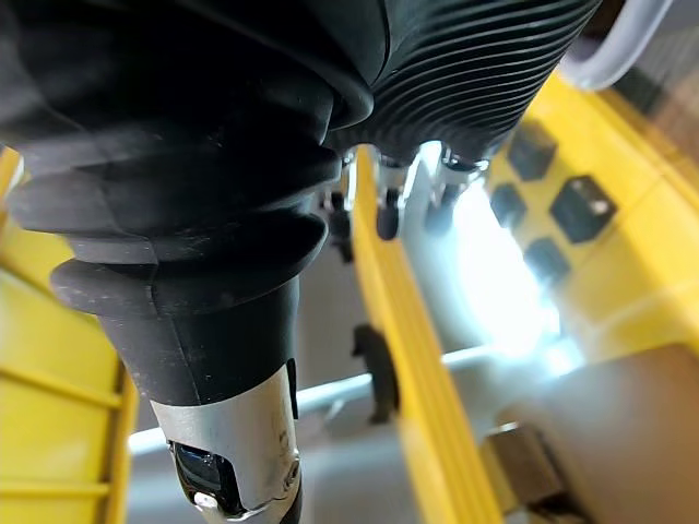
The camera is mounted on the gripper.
From the lens, the surface at (398, 202) is about 17.6 centimeters away.
Taking depth into account, the surface at (185, 349) and the surface at (343, 52) are 6.6 centimeters apart.
The depth at the surface at (386, 63) is 7.4 centimeters.
Judging by eye, the surface at (343, 100) is 6.8 centimeters from the camera.
From the lens, the surface at (343, 52) is about 5.7 centimeters away.
The surface at (398, 202) and the surface at (315, 186) sit about 11.3 centimeters from each other.
The depth of the surface at (185, 349) is 7.2 centimeters.
The picture puts the surface at (271, 201) at a depth of 6.1 centimeters.
